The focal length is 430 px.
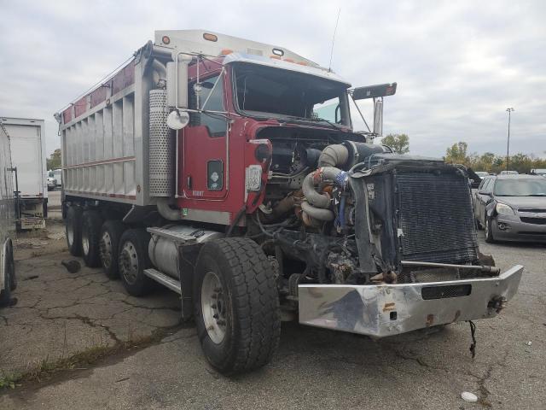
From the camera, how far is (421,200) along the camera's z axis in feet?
11.7

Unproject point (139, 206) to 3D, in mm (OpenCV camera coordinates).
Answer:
(-1849, 18, 6000)

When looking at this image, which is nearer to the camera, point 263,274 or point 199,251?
point 263,274

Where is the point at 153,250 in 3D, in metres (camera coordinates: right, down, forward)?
(-1.63, 0.62, 5.89)

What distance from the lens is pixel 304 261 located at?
3.96m

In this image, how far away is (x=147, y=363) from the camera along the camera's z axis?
407cm

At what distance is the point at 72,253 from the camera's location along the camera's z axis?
9.53 m

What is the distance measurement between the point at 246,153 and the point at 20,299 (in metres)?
4.27

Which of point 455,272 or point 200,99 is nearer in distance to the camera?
point 455,272

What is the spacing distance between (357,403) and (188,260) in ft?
7.11

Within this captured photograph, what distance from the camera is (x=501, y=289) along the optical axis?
3.53m

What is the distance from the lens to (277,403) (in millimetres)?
3299

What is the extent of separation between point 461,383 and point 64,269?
23.9ft

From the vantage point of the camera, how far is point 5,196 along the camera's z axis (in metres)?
6.46

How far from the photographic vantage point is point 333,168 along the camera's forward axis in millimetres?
3732

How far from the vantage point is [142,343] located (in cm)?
458

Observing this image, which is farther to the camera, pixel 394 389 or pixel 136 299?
pixel 136 299

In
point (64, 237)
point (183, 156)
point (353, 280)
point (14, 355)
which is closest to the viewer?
point (353, 280)

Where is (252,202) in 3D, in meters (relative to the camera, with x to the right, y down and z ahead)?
(-0.21, -0.03, 4.29)

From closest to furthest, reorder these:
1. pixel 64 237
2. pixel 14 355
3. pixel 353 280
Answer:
1. pixel 353 280
2. pixel 14 355
3. pixel 64 237

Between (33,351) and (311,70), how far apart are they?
14.1ft

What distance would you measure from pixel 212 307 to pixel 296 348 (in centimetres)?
95

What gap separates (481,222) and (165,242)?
31.4 ft
